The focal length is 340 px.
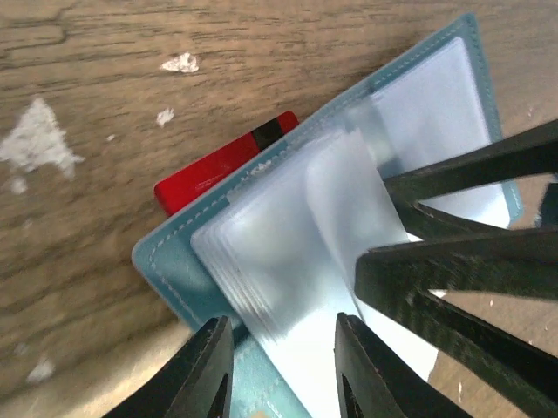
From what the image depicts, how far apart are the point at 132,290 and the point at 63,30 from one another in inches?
2.71

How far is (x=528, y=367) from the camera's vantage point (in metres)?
0.082

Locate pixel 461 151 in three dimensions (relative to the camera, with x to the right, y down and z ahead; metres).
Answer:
(0.077, -0.026, 0.145)

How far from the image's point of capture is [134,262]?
9.3 cm

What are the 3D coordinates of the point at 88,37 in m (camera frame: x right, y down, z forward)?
(-0.049, -0.044, 0.084)

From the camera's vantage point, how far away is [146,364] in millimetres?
101

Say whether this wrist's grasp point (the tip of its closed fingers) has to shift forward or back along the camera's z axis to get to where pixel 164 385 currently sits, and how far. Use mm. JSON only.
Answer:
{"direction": "back", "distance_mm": 36}

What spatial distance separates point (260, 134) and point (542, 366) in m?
0.099

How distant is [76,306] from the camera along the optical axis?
0.295 feet

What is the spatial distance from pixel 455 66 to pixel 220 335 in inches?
5.39

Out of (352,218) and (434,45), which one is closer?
(352,218)

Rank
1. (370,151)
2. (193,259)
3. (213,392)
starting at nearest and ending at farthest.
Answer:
(213,392) < (193,259) < (370,151)

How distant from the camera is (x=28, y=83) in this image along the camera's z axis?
7.9 cm

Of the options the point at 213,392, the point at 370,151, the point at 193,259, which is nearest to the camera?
the point at 213,392

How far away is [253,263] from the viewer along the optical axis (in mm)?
96

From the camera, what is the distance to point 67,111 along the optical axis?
8.4 cm

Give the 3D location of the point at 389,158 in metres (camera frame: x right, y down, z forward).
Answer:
(0.039, -0.020, 0.125)

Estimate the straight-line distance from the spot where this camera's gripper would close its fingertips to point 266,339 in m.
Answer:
0.011

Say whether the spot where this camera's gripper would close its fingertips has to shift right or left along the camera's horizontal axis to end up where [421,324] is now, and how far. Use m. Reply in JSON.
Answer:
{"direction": "right", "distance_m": 0.036}

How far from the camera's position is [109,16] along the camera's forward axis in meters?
0.086

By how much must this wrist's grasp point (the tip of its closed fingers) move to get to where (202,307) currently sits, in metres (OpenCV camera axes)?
(-0.024, -0.006, 0.005)

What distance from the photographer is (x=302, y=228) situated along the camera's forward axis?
0.338ft

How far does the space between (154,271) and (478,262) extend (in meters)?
0.080

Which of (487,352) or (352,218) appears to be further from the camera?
(352,218)

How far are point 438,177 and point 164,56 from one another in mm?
94

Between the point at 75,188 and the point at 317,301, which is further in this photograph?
the point at 317,301

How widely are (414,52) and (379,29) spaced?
0.65 inches
